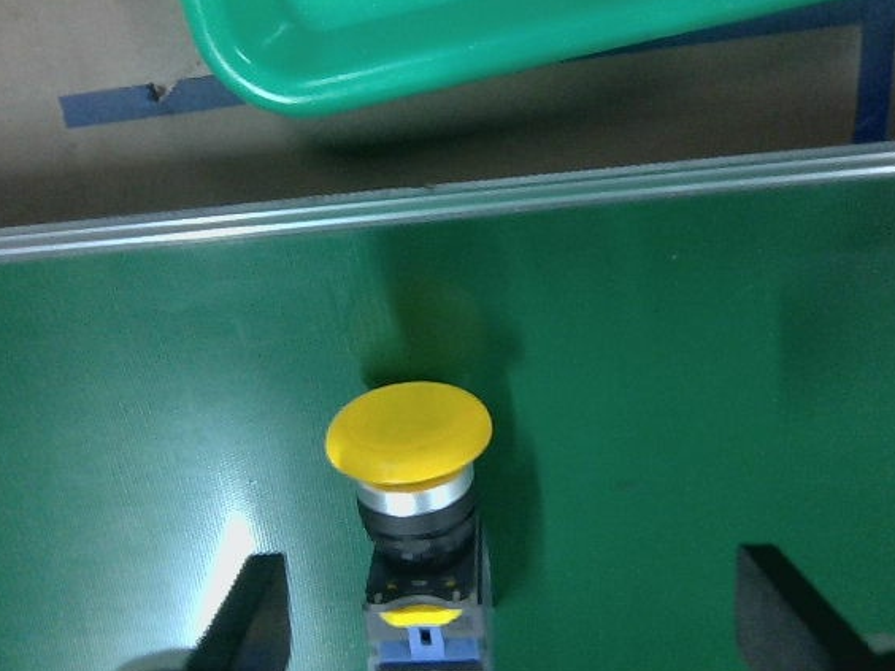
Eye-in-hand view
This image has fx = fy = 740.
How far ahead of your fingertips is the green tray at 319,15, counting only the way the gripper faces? 7.1 cm.
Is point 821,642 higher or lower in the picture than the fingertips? Lower.
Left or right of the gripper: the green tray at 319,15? Left.
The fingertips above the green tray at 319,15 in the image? No.
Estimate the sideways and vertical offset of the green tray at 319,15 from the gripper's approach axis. 5.1 cm left, 13.4 cm up.
